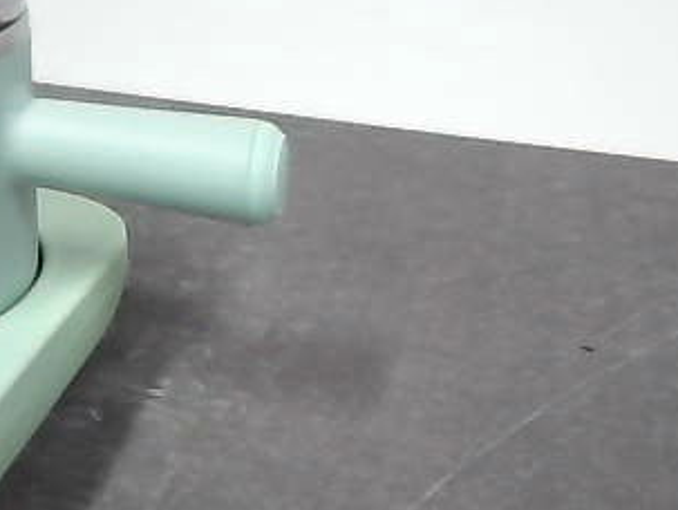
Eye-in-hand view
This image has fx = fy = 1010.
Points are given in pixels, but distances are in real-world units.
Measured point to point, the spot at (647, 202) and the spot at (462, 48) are 17.0 cm apart.
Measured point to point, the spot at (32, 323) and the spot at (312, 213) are 26.7 cm apart.
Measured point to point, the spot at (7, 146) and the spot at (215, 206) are 6.4 cm apart.
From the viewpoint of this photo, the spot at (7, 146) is 30.5 cm away.
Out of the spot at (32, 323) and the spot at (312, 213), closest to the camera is the spot at (32, 323).
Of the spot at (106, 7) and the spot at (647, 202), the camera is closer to the spot at (647, 202).
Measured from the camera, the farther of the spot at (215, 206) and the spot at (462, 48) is the spot at (462, 48).
